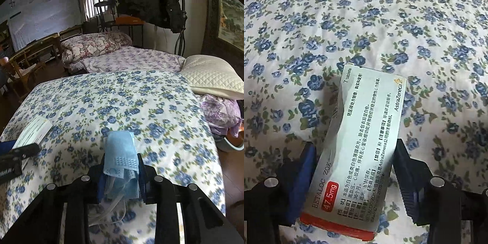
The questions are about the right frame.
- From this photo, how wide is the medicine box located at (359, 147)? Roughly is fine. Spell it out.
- four centimetres
